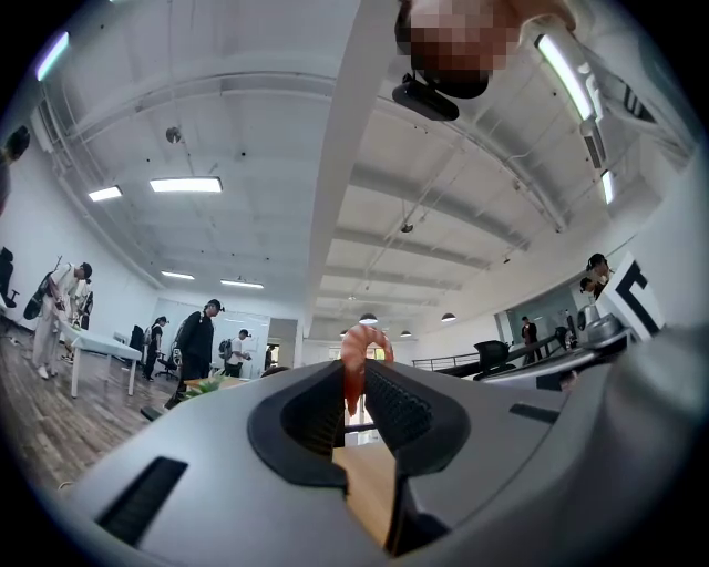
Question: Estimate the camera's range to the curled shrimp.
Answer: 0.10 meters from the camera.

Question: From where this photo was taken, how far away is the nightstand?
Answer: I don't see any nightstand in this image.

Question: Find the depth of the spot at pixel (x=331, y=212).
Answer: Roughly 1.25 meters.

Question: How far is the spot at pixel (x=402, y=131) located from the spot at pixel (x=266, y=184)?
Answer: Roughly 2.25 meters.

